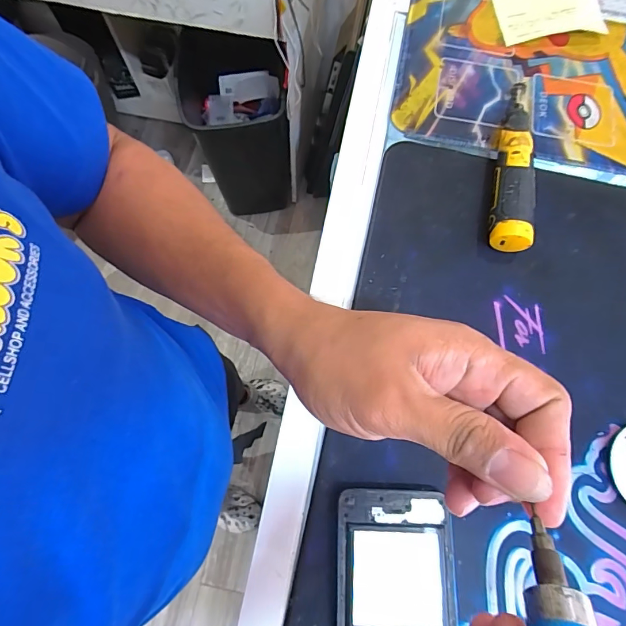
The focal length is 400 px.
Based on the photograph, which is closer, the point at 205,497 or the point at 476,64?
the point at 205,497

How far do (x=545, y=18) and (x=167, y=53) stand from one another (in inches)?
55.89

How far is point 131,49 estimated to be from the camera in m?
1.363

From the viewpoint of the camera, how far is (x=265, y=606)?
255 mm

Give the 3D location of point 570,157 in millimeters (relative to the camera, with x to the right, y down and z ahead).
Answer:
(234, -141, 365)

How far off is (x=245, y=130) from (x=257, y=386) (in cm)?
86.5

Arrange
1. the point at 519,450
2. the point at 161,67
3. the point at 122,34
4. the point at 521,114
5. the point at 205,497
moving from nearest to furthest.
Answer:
the point at 519,450
the point at 205,497
the point at 521,114
the point at 122,34
the point at 161,67

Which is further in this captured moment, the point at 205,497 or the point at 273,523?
the point at 205,497

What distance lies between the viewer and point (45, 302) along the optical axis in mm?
164

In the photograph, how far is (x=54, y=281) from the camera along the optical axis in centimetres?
17.2

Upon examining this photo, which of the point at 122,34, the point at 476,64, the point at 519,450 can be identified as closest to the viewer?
the point at 519,450

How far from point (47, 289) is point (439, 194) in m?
0.301

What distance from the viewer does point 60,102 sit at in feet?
0.815

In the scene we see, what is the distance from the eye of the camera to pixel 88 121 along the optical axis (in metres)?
0.268

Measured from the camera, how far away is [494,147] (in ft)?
1.206

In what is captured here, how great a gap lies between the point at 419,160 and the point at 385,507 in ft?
0.942

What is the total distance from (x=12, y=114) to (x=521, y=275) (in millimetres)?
355

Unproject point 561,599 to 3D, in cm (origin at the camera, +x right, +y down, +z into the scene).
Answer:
(7.1, 8.2, 11.5)

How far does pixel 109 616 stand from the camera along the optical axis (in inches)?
9.00

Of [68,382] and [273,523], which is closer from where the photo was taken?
[68,382]

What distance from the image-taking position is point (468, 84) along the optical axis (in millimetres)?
391

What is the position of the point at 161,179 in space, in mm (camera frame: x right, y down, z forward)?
(-109, -96, 290)

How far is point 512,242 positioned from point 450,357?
19.4cm
